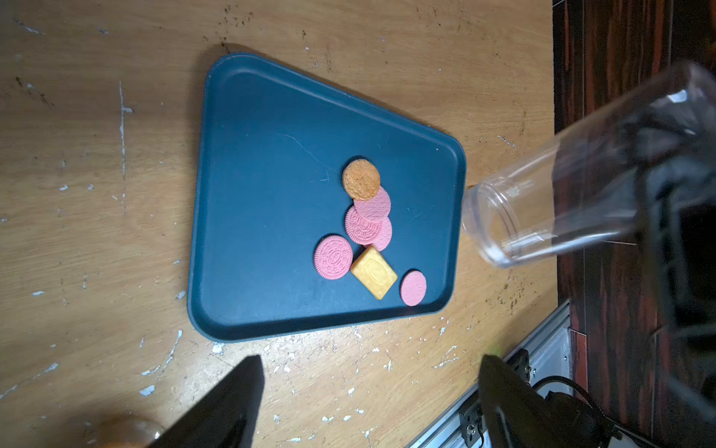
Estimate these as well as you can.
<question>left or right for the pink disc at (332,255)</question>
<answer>left</answer>
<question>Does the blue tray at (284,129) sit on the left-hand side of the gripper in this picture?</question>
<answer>yes</answer>
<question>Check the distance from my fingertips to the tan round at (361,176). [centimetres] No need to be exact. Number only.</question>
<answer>20</answer>
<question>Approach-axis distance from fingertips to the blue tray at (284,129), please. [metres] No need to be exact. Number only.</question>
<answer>0.18</answer>
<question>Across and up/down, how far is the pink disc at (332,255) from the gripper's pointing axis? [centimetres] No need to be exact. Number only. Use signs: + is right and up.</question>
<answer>-4, -5</answer>
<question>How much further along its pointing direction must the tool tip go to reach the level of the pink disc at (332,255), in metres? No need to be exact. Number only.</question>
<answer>0.16</answer>
